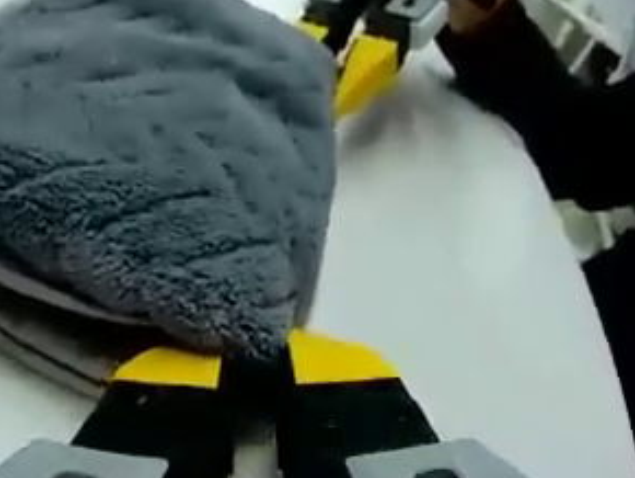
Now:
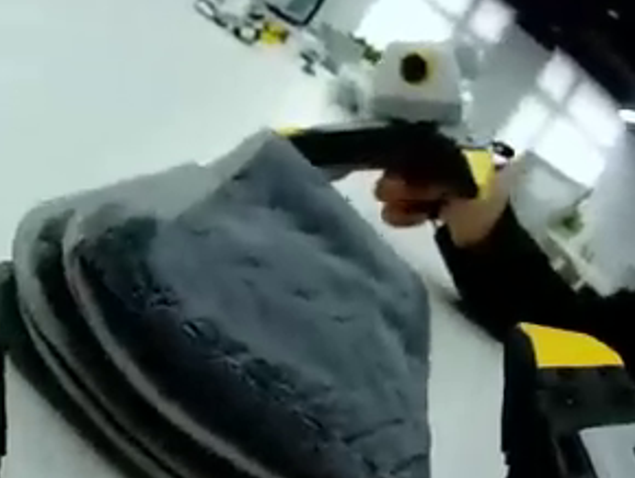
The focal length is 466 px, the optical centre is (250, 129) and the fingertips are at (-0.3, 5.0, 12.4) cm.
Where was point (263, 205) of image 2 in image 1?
[85, 6]
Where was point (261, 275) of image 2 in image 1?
[46, 69]
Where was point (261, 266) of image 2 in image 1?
[50, 60]
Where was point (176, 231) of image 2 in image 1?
out of view
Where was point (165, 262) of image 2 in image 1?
out of view
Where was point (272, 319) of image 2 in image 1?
[40, 108]
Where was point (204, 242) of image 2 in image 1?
out of view
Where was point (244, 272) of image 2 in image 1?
[24, 73]
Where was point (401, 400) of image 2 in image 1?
[232, 171]
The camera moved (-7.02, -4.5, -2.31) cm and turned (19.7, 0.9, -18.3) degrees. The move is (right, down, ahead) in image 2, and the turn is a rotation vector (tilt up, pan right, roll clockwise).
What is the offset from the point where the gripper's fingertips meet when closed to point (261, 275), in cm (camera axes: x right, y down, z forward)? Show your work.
Match in image 1: (46, 69)
Lens distortion: significant, but it mostly cancels in the depth
With the camera's turn undone = (46, 69) rotated by (-19.7, -0.9, 18.3) degrees = (43, 165)
Disparity in x = 43 - 261 = -218 px
Pixels from centre = 43 - 250 = -207 px
Depth = (focal length * move right - pixels from centre * move ahead) / disparity = (466 * (-7.02) - (-207) * (-2.31)) / (-218) = (-3271.32 - 478.17) / (-218) = -3749.49 / (-218) = 17.2 cm
Right of the camera = (x - centre x) * depth / focal length = (261 - 250) * 17.2 / 466 = 0.4 cm
Down from the camera = (y - centre y) * depth / focal length = (275 - 129) * 17.2 / 466 = 5.4 cm
Offset = (right, down, depth) - fingertips = (0.4, 5.4, 17.2) - (-0.3, 5.0, 12.4) = (0.7, 0.4, 4.8) cm
Is that point where the fingertips would close? no
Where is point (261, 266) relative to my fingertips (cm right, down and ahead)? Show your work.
Match in image 1: (50, 60)
Lens distortion: significant, but it mostly cancels in the depth
With the camera's turn undone = (50, 60) rotated by (-19.7, -0.9, 18.3) degrees = (50, 158)
Disparity in x = 50 - 261 = -211 px
Pixels from centre = 50 - 250 = -200 px
Depth = (focal length * move right - pixels from centre * move ahead) / disparity = (466 * (-7.02) - (-200) * (-2.31)) / (-211) = (-3271.32 - 462) / (-211) = -3733.32 / (-211) = 17.7 cm
Right of the camera = (x - centre x) * depth / focal length = (261 - 250) * 17.7 / 466 = 0.4 cm
Down from the camera = (y - centre y) * depth / focal length = (266 - 129) * 17.7 / 466 = 5.2 cm
Offset = (right, down, depth) - fingertips = (0.4, 5.2, 17.7) - (-0.3, 5.0, 12.4) = (0.7, 0.2, 5.3) cm
Is that point where the fingertips would close? no
